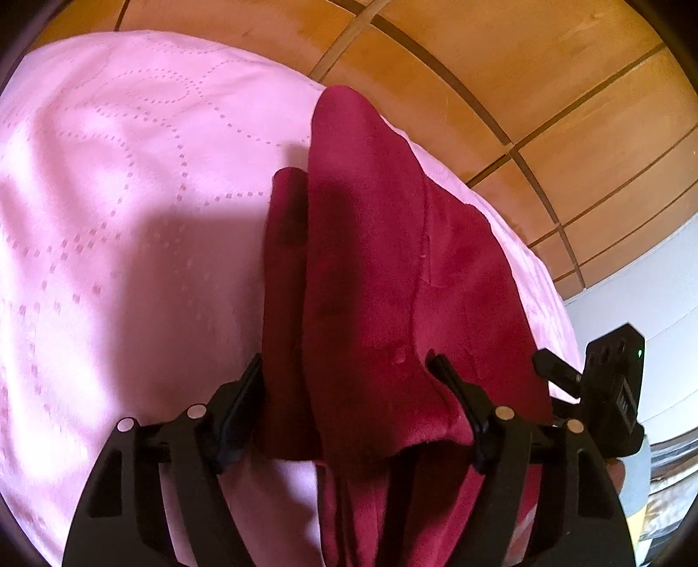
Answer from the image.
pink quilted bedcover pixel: (131, 218)
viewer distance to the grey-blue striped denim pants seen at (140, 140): No grey-blue striped denim pants visible
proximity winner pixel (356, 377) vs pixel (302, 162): Pixel (356, 377)
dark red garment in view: Yep
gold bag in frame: Nope
